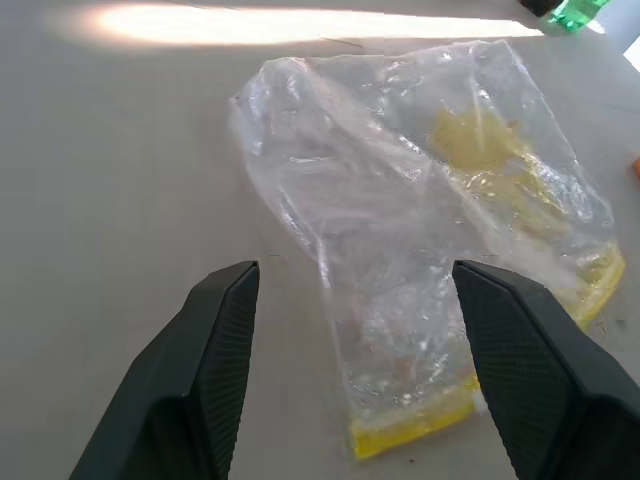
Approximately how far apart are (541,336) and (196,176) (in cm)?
11.6

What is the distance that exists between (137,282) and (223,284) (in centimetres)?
3.9

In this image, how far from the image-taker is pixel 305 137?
0.171 m

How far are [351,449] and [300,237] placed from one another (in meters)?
0.070

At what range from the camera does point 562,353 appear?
0.201 ft

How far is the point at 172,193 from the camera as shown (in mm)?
133

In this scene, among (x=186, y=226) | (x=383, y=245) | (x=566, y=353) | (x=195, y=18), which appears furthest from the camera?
(x=195, y=18)

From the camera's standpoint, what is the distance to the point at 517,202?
0.213 metres

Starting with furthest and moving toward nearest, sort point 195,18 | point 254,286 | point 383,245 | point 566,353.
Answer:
1. point 195,18
2. point 383,245
3. point 254,286
4. point 566,353

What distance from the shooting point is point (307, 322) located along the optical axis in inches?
4.96

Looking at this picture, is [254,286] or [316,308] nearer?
[254,286]

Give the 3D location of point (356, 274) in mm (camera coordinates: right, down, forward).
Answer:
(14, 12, 144)

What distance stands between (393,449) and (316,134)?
0.125 metres

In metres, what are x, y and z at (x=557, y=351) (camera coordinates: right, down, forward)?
(0.038, 0.017, 0.062)

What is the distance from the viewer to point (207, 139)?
151mm

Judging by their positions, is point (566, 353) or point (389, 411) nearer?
point (566, 353)

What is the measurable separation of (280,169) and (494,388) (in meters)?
0.110

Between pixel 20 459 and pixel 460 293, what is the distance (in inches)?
4.04

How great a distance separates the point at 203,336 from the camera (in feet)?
0.219

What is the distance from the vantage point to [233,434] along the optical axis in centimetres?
7.4

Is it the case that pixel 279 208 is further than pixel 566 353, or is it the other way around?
pixel 279 208

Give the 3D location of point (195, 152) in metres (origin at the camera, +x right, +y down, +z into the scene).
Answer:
(-0.045, -0.033, 0.146)

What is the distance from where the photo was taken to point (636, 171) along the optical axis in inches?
14.19
